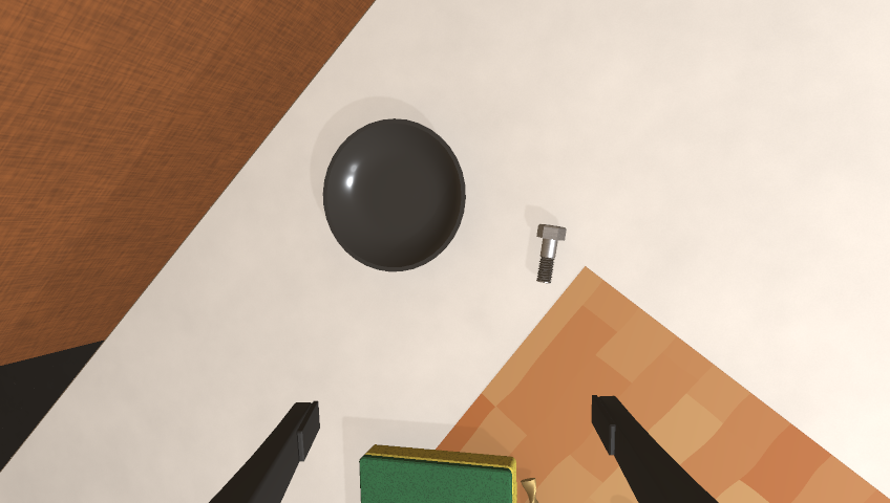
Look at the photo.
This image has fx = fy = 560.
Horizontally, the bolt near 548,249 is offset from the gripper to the right.
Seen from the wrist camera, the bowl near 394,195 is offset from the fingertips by 4.0 centimetres left.
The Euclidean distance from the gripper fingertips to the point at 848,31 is 32.3 centimetres.
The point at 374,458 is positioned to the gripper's left.
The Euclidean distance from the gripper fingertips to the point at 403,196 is 25.7 centimetres.
